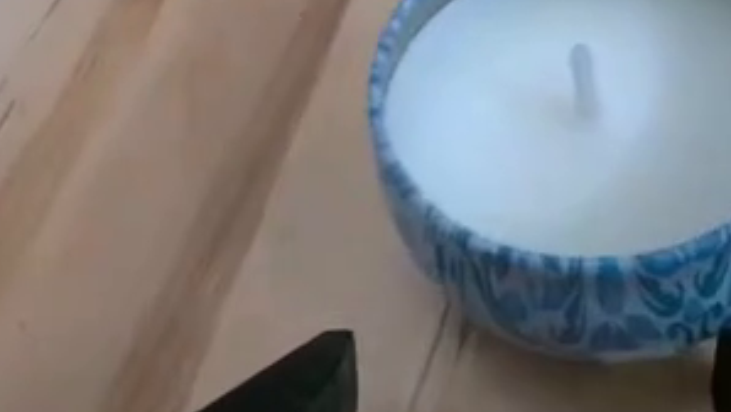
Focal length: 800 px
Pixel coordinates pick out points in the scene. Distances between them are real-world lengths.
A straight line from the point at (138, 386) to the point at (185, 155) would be 0.04 meters long.
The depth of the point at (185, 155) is 0.14 meters.
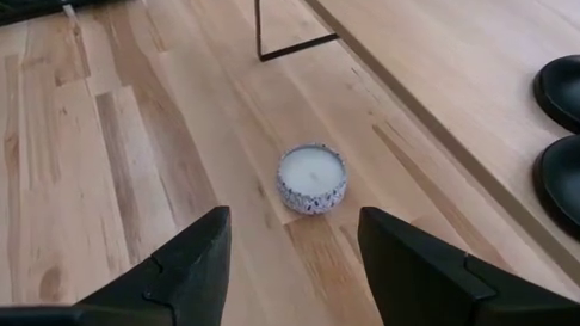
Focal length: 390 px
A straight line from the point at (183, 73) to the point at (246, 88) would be 0.09 meters long.
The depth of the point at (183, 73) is 0.47 meters.
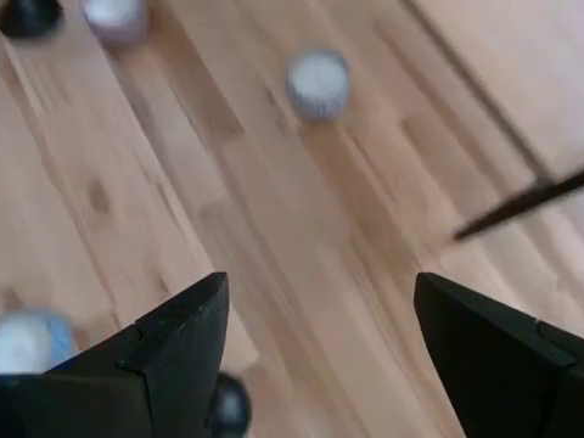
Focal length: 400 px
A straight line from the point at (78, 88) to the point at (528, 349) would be 0.46 meters long.
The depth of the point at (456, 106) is 0.40 meters.
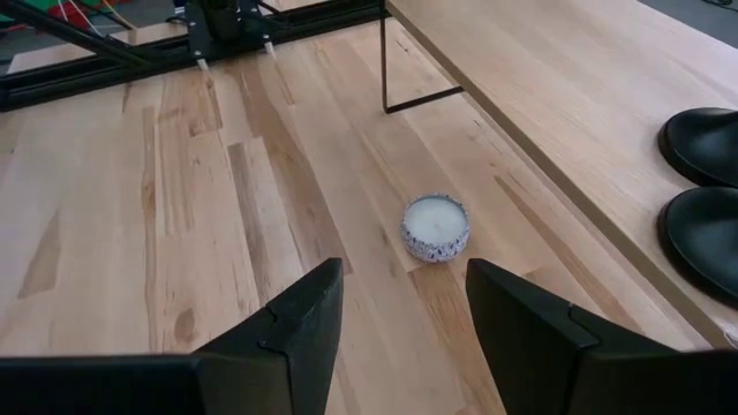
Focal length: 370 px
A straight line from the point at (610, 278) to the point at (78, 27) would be 0.72 meters long.
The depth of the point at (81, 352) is 0.32 meters.
